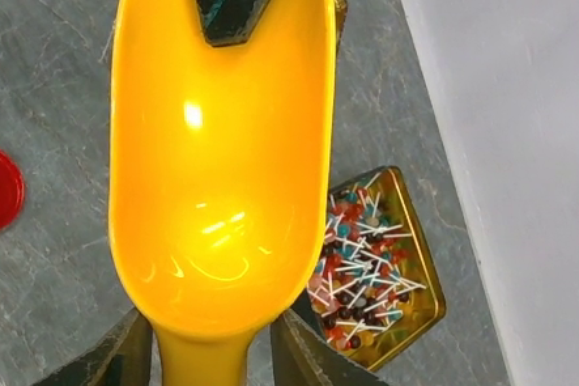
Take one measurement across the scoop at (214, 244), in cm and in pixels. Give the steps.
Physical span ≈ 5.3 cm
Edge pixels: (110, 241), (321, 248)
Span in pixels = √((321 - 110)² + (248 - 241)²) = 211 px
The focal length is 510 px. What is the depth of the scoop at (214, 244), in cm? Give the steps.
Distance = focal length × physical span / span in pixels = 510 × 5.3 / 211 = 12.8 cm
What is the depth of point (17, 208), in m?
0.375
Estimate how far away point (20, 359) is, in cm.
37.4
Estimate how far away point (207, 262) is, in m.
0.137
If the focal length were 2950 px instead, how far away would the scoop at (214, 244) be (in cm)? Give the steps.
Distance = focal length × physical span / span in pixels = 2950 × 5.3 / 211 = 74.1 cm
